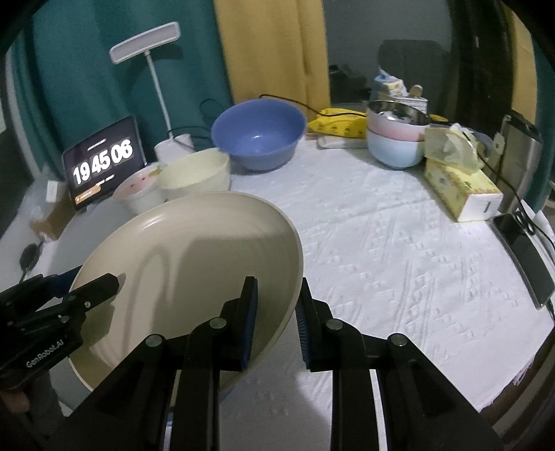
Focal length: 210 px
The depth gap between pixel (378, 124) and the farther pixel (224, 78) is 13 centimetres.
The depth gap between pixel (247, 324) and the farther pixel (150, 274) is 8 centimetres.
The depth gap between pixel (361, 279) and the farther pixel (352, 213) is 7 centimetres.
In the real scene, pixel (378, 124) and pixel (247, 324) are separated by 33 centimetres, point to point.
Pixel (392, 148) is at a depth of 29 centimetres.
